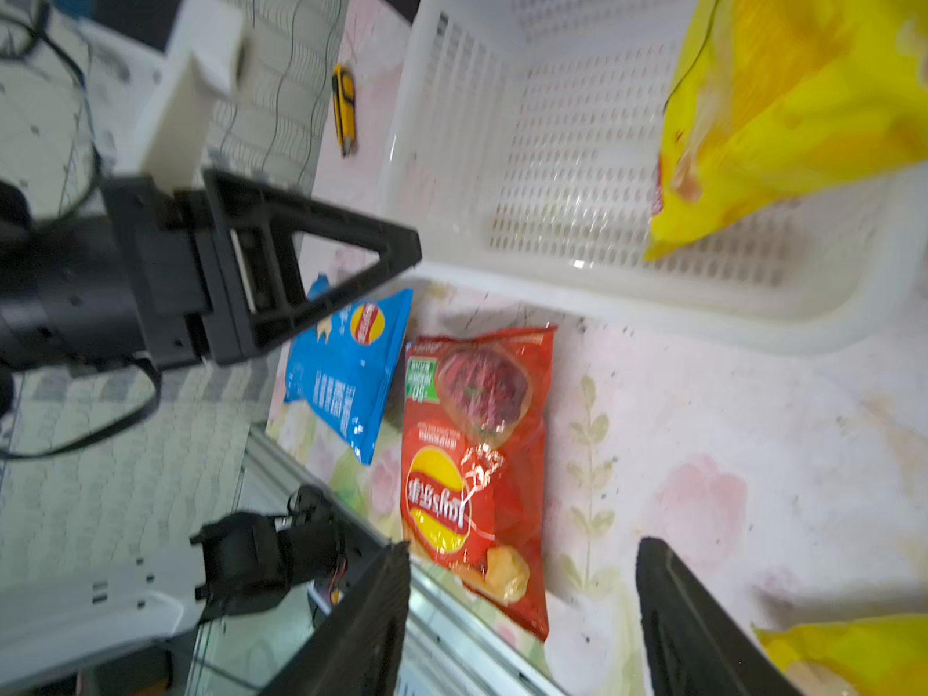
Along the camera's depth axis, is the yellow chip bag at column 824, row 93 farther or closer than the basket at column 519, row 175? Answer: Closer.
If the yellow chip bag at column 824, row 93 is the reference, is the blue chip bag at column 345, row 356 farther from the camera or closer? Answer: Farther.
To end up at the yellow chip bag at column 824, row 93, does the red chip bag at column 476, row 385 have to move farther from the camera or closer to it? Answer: Closer.
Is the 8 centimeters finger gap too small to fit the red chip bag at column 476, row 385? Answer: Yes.
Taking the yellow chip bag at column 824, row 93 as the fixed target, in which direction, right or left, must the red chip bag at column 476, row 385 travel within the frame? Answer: Right.
